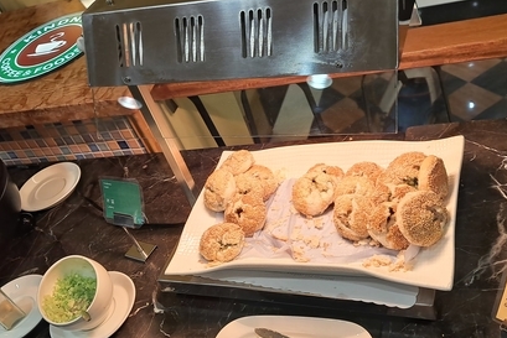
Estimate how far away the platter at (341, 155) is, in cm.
83.4
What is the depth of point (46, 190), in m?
1.22
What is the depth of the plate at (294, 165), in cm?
83.4
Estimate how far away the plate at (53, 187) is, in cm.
122.7
